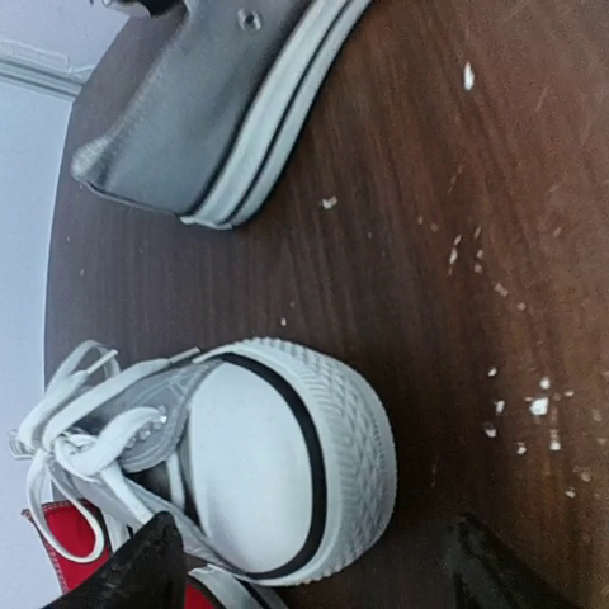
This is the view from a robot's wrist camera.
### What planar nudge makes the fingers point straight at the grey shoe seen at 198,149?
Adjust 4.5 centimeters to the left and 8.3 centimeters up.

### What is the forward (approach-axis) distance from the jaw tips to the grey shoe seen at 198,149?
Roughly 10.2 centimeters ahead of the tips.

